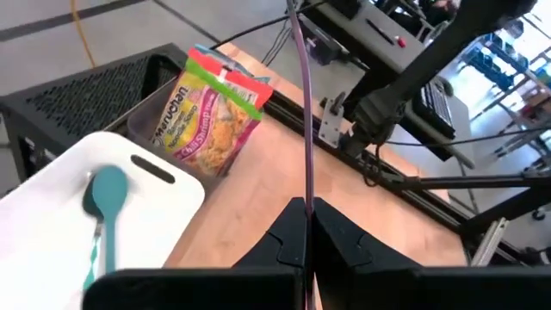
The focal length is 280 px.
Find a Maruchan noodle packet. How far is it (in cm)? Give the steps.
Location: (209, 120)
Opposite edges: (170, 98), (248, 135)
Size in pixels = √((248 − 170)² + (135 − 98)²) = 86 px
Real size ≈ 11.3 cm
Depth = focal length × real size ÷ size in pixels = 280 × 11.3 ÷ 86 = 36.8 cm
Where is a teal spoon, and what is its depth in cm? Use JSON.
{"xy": [109, 182], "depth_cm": 32.4}
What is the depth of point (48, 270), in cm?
26.8
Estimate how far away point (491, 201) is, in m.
2.952
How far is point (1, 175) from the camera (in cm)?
101.7
